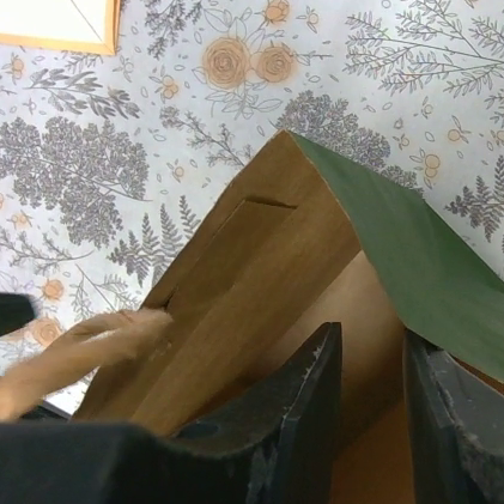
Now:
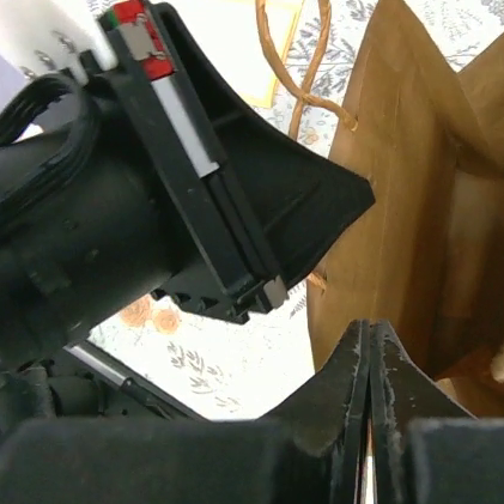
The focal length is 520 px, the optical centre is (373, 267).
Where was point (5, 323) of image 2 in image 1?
moved
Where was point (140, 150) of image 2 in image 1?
moved
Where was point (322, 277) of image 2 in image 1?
moved
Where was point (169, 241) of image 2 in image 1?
moved
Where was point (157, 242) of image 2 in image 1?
moved
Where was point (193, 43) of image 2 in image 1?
moved
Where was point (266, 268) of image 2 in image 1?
moved
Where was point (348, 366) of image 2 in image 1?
on the gripper
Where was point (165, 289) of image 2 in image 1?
moved
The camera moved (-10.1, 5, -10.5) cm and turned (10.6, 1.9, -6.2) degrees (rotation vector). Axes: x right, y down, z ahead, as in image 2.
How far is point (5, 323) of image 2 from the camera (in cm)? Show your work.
Same point in image 1: it moved, so can't triangulate
Estimated depth: about 12.7 cm
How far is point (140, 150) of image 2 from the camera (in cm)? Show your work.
Same point in image 1: it moved, so can't triangulate
Estimated depth: about 14.4 cm
